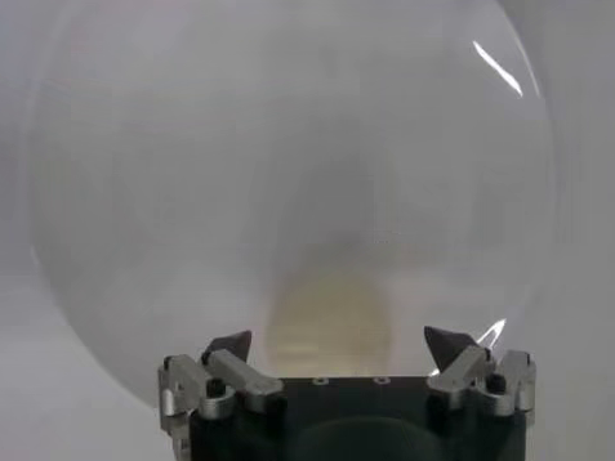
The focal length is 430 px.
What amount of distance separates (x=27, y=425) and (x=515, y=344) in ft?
1.058

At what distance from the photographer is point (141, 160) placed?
24.3cm

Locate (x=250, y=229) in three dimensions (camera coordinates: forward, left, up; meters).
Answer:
(0.260, 0.034, 0.000)

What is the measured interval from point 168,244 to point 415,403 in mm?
167

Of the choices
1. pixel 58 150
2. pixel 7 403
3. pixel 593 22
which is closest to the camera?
pixel 58 150

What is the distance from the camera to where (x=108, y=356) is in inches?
9.68

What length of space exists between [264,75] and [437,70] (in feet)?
0.357

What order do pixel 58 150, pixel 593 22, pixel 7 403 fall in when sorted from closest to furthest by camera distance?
pixel 58 150 → pixel 7 403 → pixel 593 22

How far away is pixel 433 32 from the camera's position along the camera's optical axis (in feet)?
0.859

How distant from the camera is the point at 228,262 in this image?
0.259m

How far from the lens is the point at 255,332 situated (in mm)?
266

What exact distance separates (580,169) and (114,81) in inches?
12.33

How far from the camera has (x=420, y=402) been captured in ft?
0.486

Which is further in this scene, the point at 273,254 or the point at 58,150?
the point at 273,254

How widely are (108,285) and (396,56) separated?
0.219 m

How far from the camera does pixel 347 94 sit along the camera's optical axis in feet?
0.863

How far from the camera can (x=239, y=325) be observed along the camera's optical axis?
26.3 cm

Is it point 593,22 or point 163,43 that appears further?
point 593,22

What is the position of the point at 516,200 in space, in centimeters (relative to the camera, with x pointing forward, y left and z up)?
(28.3, -14.2, 2.0)

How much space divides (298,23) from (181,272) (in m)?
0.162

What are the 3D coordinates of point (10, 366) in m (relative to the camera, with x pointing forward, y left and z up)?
(0.246, 0.171, -0.078)

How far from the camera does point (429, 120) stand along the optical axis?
27.3 centimetres
